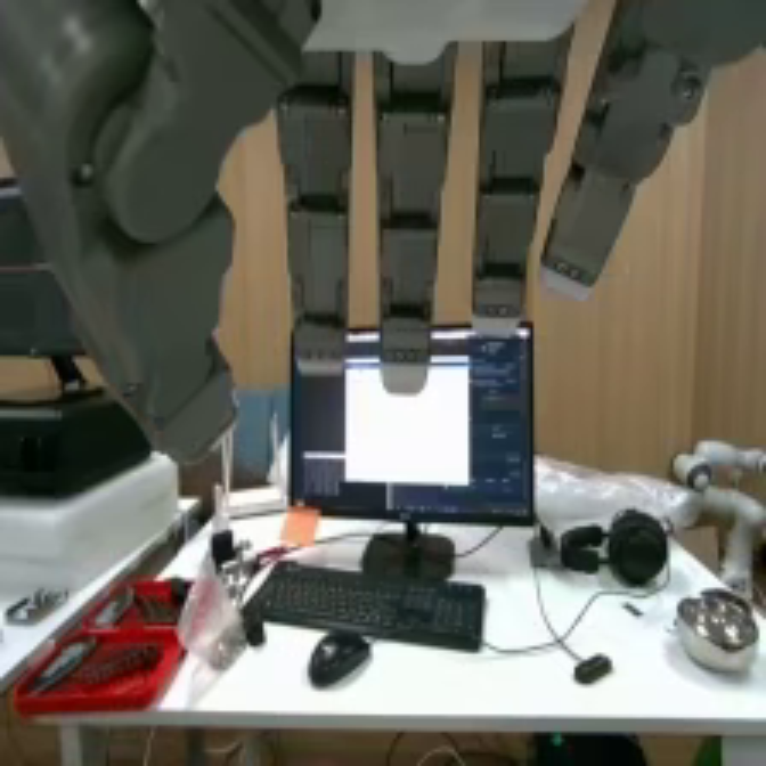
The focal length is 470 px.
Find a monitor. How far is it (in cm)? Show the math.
Pixel: (459, 449)
Edge pixels: (292, 447), (531, 447)
Span in the image = 531 − 292 = 239 px
Actual span ≈ 53.5 cm
Distance from the camera = focal length × actual span ÷ span in the image = 470 × 53.5 ÷ 239 = 105.2 cm
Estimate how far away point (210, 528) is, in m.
1.226
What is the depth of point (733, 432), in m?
2.722
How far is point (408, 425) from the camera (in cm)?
104.5
